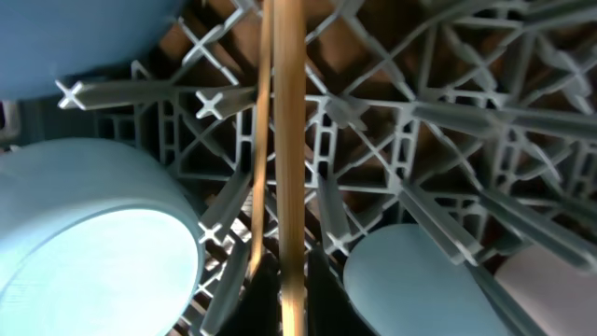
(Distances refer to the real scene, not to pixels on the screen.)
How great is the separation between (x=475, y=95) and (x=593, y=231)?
116mm

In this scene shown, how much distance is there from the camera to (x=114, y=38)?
11.5cm

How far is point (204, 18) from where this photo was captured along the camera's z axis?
18.4 centimetres

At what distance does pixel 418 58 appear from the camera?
0.590 feet

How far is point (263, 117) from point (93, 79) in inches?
3.41

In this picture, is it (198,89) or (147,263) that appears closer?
(147,263)

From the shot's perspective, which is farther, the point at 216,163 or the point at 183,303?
the point at 216,163

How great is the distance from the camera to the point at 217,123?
0.185 m

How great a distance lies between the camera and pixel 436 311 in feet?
0.439

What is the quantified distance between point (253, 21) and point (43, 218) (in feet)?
0.465

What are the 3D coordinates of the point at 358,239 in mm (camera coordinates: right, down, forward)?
(42, 49, 203)

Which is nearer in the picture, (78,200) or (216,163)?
(78,200)

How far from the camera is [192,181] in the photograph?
0.670 ft

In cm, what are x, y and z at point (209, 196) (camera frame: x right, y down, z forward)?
(-6.0, 2.1, 21.0)

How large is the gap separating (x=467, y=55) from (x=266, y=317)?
0.178 metres

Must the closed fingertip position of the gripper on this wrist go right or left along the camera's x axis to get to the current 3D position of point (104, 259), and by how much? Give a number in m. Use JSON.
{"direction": "left", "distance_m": 0.079}

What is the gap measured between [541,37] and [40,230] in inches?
10.06

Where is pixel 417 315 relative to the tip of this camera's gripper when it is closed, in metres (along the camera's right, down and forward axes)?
(0.054, 0.031, 0.039)

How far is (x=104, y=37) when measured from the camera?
112mm

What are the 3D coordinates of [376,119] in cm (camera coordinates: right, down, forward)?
(5.0, -3.0, 19.0)

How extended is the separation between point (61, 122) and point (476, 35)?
9.51 inches

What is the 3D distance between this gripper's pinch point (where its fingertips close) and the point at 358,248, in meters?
0.109

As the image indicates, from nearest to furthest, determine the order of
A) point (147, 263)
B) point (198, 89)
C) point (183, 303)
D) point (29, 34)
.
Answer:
point (29, 34), point (147, 263), point (183, 303), point (198, 89)

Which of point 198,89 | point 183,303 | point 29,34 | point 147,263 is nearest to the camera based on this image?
point 29,34

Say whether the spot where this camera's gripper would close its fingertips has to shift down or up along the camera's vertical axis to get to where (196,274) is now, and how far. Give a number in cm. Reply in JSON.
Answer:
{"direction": "down", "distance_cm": 2.3}

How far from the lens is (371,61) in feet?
0.592

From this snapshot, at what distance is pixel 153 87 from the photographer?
0.538 ft
